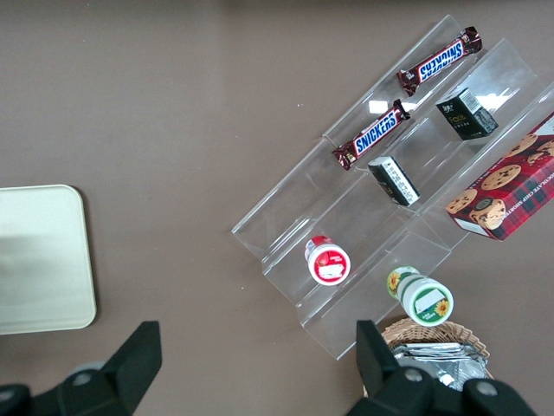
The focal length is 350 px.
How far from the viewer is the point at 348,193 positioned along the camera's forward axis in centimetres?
59.0

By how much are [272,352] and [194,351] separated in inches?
5.58

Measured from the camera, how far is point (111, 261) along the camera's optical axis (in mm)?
603

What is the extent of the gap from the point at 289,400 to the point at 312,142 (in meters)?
0.479

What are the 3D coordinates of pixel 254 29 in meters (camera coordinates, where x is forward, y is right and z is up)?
(0.566, -0.046, 0.289)

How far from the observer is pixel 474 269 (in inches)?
24.47

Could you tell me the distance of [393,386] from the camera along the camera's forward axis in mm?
96

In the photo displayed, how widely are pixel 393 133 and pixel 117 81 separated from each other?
1.527 feet

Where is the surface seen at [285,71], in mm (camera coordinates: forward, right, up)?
(576, 5, 224)

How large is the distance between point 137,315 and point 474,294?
614mm

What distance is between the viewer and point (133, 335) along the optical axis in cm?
12.3

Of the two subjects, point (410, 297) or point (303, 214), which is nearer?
point (410, 297)

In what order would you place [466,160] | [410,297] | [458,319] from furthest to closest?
1. [458,319]
2. [466,160]
3. [410,297]

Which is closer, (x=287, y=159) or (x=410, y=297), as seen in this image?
(x=410, y=297)

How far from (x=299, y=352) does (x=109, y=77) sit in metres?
0.577

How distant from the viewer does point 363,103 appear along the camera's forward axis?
584 mm

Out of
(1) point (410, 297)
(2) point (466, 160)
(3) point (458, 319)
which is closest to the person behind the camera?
(1) point (410, 297)

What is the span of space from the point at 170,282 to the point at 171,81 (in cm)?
34.4

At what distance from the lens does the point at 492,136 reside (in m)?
0.475

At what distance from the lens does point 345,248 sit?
1.983ft

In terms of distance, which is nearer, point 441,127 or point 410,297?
point 410,297

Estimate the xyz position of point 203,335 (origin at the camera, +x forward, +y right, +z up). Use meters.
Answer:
(0.625, -0.142, -0.236)

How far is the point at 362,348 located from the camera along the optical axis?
4.99 inches
